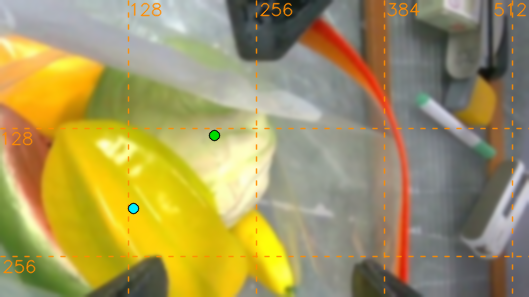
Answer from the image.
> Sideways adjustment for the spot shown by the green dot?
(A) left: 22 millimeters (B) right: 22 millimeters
A
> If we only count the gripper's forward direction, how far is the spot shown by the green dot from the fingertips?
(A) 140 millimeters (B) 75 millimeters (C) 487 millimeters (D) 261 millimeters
B
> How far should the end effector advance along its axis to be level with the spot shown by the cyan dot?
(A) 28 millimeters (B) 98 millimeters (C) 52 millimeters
A
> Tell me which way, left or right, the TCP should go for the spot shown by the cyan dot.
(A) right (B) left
B
